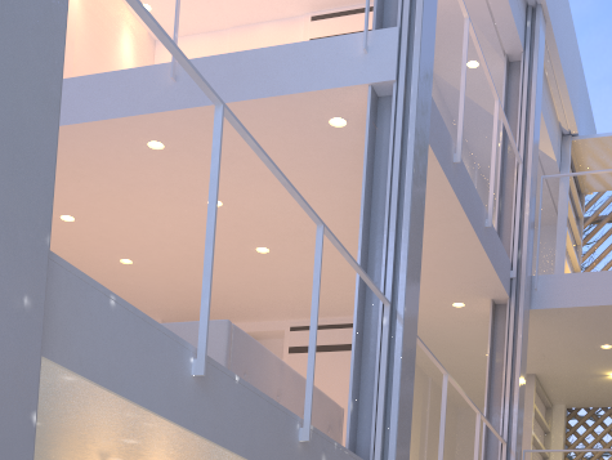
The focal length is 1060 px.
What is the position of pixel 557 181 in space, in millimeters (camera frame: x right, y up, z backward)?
(1475, 261, -6714)

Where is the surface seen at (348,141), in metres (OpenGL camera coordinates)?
(0.14, 0.27, -3.90)

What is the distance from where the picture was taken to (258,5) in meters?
5.43

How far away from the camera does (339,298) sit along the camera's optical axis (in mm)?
5289

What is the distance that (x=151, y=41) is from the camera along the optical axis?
5.71m

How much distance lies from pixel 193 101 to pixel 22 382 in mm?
2374

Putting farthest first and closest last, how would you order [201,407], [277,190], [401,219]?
[277,190]
[401,219]
[201,407]

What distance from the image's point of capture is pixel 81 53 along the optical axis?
509 cm

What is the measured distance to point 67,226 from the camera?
187 inches

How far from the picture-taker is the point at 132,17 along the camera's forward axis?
5.56 meters

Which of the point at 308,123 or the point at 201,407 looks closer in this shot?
the point at 201,407

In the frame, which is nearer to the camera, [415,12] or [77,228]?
[415,12]

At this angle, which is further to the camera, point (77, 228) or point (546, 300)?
point (546, 300)

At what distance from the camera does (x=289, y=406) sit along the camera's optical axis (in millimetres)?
3419

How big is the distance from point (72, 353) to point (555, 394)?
524 centimetres

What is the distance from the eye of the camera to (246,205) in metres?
4.43

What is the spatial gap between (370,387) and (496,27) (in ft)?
8.68

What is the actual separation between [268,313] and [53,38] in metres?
3.93

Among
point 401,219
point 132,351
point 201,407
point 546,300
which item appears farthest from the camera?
point 546,300

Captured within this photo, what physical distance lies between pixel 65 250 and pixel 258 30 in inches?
54.4

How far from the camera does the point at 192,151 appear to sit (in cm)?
406

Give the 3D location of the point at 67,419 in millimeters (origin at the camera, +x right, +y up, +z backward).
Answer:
(-459, -347, -2056)

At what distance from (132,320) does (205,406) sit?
0.30 meters
